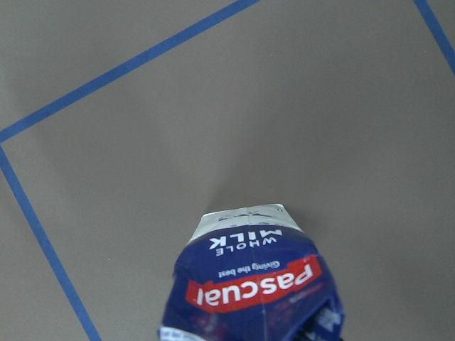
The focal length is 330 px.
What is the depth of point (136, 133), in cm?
29.9
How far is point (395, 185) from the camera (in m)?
0.289
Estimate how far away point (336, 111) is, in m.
0.291
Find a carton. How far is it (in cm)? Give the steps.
Location: (256, 285)
Endpoints: (173, 272), (330, 272)
Span in the image = 330 − 173 = 157 px
Actual span ≈ 7.3 cm
Distance = focal length × actual span ÷ span in the image = 330 × 7.3 ÷ 157 = 15.3 cm
